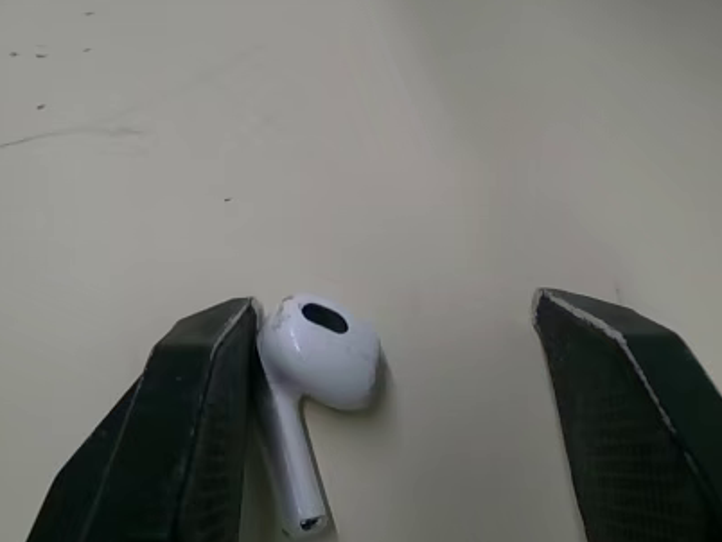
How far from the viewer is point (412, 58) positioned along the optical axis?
127 millimetres

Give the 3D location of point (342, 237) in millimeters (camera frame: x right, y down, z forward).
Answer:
(-3, -5, 109)

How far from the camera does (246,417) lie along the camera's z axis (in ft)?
0.305

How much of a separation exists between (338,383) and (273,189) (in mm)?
36

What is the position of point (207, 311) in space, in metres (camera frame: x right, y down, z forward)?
(-0.021, 0.005, 0.095)

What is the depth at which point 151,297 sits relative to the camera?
4.06 inches

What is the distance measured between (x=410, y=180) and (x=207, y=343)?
0.047m

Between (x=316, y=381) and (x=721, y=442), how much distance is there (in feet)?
0.155

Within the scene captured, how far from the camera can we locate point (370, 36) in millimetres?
129

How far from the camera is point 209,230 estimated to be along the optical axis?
109 millimetres

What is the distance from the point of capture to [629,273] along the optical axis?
110 mm

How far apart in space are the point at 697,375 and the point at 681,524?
15mm

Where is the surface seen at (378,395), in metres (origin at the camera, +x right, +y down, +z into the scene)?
(0.002, 0.017, 0.099)

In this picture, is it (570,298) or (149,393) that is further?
(570,298)

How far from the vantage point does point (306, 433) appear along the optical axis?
0.095m

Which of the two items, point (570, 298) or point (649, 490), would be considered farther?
point (570, 298)

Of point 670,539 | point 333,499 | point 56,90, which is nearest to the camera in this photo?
point 670,539

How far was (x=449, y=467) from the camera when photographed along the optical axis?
0.096 metres

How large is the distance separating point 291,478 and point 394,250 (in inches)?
1.48

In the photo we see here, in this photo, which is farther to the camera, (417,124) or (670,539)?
(417,124)

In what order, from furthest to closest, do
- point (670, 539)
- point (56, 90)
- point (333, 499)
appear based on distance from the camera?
point (56, 90) → point (333, 499) → point (670, 539)

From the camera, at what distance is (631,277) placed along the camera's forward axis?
110 mm

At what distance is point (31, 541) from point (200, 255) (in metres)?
0.052
